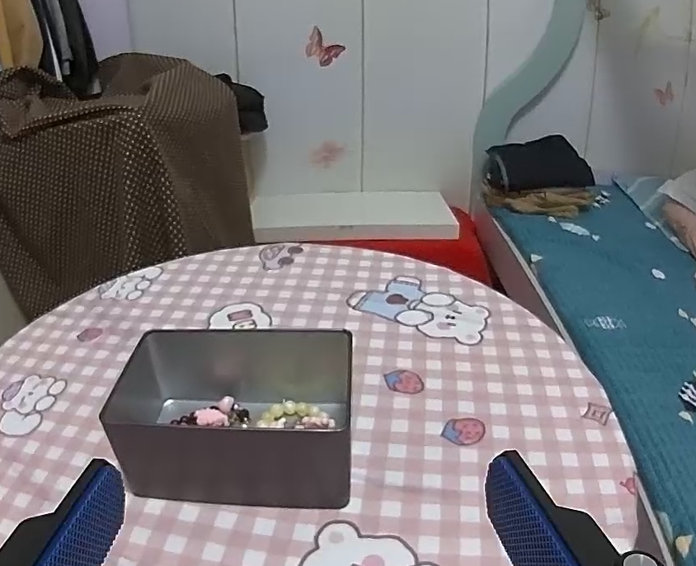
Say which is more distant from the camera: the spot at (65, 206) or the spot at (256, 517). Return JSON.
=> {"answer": "spot at (65, 206)"}
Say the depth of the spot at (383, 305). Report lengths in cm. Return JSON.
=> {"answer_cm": 49}
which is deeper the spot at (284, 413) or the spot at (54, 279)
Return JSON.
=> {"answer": "spot at (54, 279)"}
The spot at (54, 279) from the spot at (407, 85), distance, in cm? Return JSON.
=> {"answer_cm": 120}
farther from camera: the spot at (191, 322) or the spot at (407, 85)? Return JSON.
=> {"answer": "spot at (407, 85)"}
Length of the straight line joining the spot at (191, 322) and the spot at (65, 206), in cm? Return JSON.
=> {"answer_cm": 66}
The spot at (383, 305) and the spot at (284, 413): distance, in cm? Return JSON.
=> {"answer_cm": 17}
